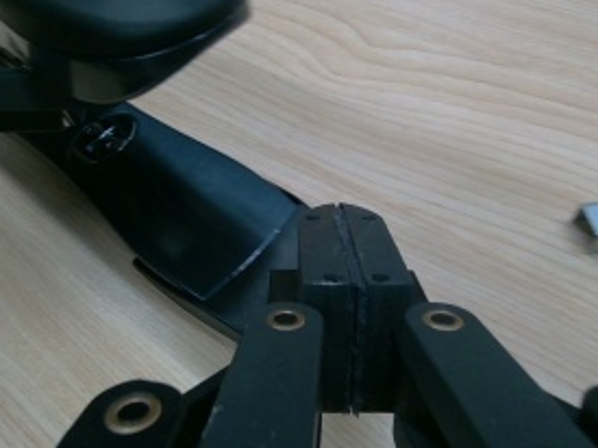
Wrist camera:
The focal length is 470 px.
Question: Which object lies further away from the lens, the point at (227, 270) or the point at (331, 94)? Tell me briefly.
Answer: The point at (331, 94) sits farther back.

Question: Is the point at (570, 281) more than 6 cm from where the picture was taken? (yes/no)
Answer: yes

Question: How far away does the point at (85, 205) sit from the point where this was shot? Tell me briefly.
Answer: About 18.3 cm from the camera.

Question: How far is the point at (549, 362) from where the picture was taken? Tell me briefly.
Answer: 12.9 cm, roughly.

Question: At what distance from the camera does the point at (520, 107) appear? Tell me briefly.
Answer: About 18.3 cm from the camera.

